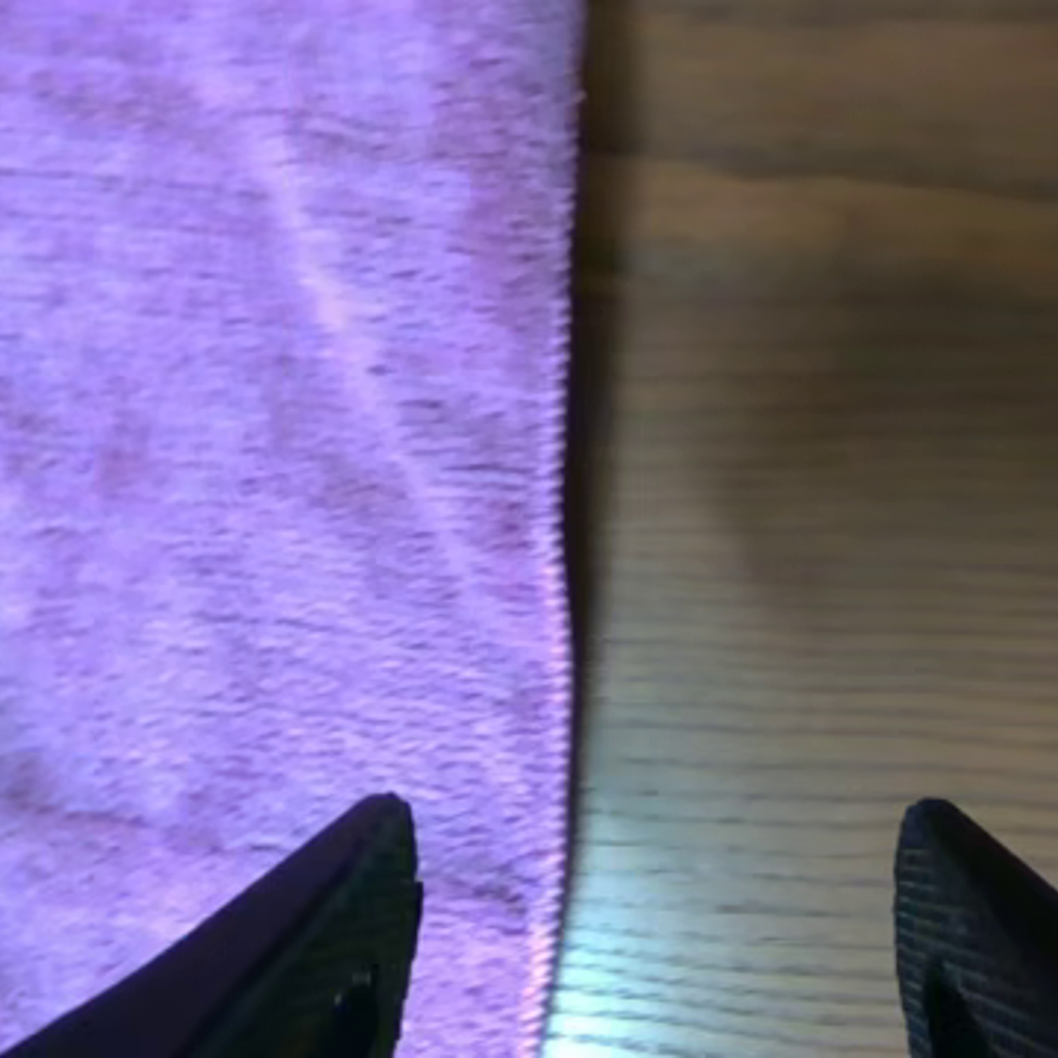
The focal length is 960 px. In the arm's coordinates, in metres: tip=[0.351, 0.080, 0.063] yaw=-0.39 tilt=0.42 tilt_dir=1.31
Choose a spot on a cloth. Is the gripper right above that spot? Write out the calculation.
Cloth: at (145, 239)
Going straight down, the gripper lands at: (675, 715)
Gap right in the picture ≈ -0.096 m
Gap up in the picture ≈ 0.085 m
Picture right, in the arm's axes = (cos(yaw), sin(yaw)) = (cos(-0.39), sin(-0.39)) = (0.925, -0.380)
Picture up, in the arm's axes = (-sin(yaw), cos(yaw)) = (0.380, 0.925)
Move = gap right * picture right + gap up * picture up = -0.096 * (0.925, -0.380) + 0.085 * (0.380, 0.925) = (-0.057, 0.115) m
New position = tip + move = (0.351, 0.080) + (-0.057, 0.115) = (0.294, 0.195) m
Length of the move = sqrt((-0.057)^2 + 0.115^2) = 0.128 m
Lined up (within 0.02 m)? 0.128 >= 0.02, so no
